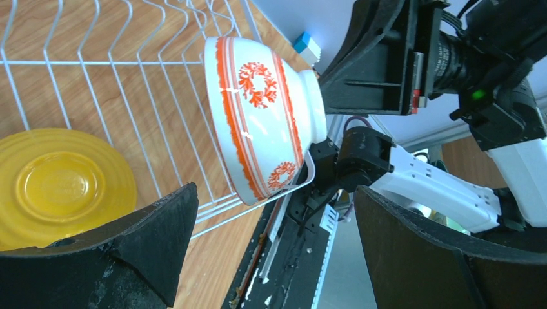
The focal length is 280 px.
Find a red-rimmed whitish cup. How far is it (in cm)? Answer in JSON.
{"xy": [264, 96], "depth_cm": 14.5}
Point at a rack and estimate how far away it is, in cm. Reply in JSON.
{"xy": [101, 74], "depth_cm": 32.9}
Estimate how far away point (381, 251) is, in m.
0.110
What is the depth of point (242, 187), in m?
0.156
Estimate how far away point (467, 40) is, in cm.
25.6
